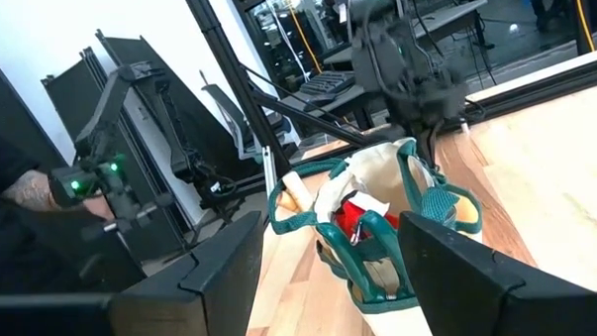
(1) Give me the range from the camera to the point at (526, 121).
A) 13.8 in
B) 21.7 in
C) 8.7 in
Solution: B) 21.7 in
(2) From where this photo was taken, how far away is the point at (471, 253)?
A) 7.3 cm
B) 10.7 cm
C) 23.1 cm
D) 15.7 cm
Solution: A) 7.3 cm
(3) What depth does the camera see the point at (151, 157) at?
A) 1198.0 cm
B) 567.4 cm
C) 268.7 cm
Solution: C) 268.7 cm
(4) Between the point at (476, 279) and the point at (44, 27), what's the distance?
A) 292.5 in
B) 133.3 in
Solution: B) 133.3 in
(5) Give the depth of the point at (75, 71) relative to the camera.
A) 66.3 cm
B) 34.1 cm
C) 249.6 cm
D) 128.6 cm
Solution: C) 249.6 cm
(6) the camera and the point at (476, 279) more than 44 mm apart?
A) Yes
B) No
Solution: A) Yes
